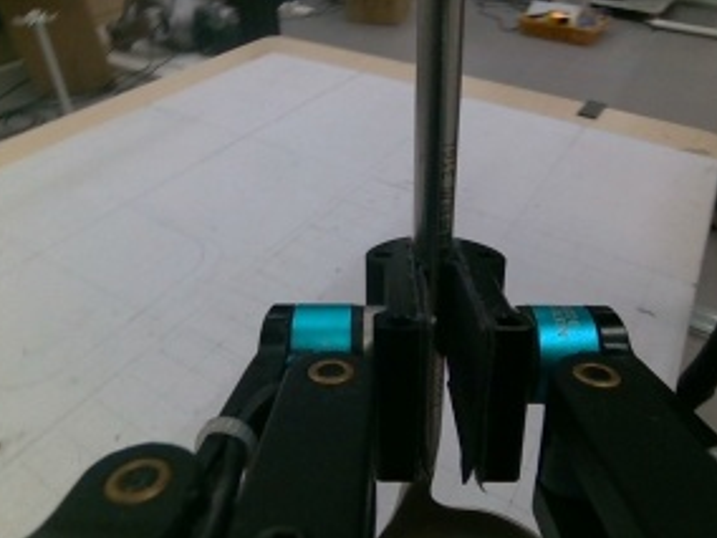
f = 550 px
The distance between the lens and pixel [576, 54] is 2632 mm.
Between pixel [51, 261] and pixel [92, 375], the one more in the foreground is pixel [92, 375].
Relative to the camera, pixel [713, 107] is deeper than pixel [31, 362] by 1876 mm.
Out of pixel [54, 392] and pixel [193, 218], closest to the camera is pixel [54, 392].
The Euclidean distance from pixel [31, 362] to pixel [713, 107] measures 2582 mm.
